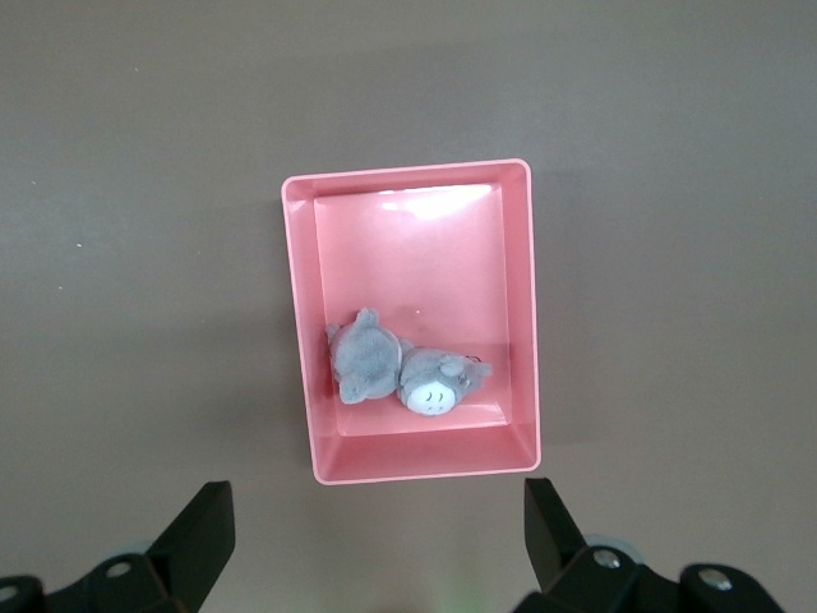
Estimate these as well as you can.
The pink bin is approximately 0.245 m in width.
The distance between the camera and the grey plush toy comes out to 0.550 m.
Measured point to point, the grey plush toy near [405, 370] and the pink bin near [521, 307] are 0.146 m apart.
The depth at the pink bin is 0.539 m.
